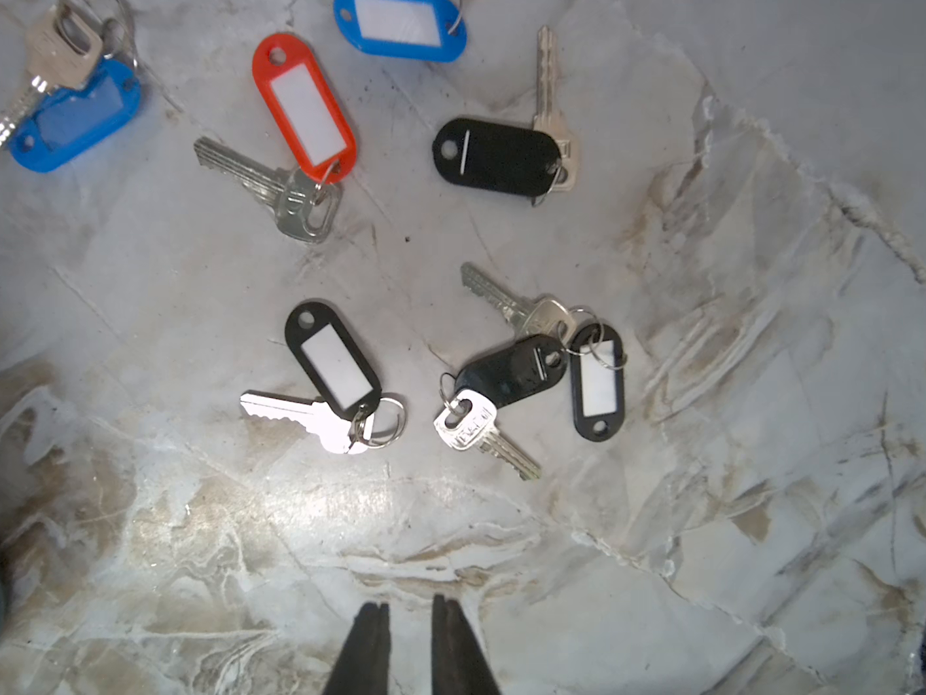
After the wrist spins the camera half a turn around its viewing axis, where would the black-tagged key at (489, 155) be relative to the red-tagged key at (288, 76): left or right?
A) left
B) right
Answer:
A) left
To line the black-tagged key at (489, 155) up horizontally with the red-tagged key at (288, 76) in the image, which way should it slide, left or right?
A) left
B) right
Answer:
A) left
